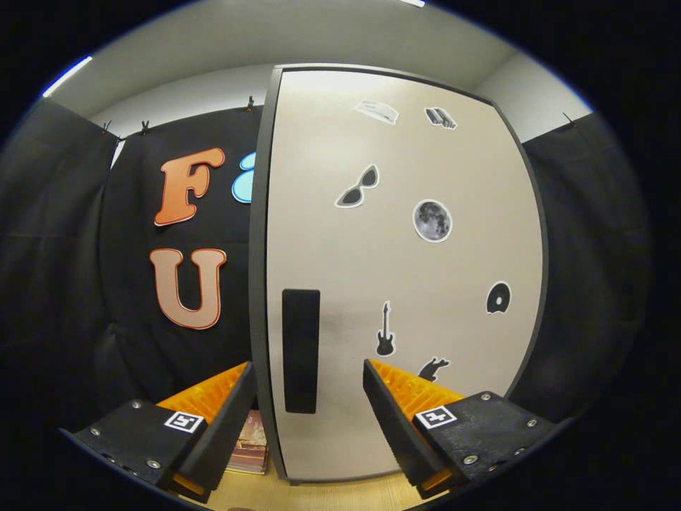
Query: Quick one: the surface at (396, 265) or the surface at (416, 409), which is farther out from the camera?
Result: surface at (396, 265)
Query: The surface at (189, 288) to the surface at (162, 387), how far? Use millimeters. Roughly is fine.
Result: 564
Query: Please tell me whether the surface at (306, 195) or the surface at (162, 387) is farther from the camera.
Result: surface at (162, 387)
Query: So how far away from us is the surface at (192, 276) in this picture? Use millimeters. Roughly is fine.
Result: 581
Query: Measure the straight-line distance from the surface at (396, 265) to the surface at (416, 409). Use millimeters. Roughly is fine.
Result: 174
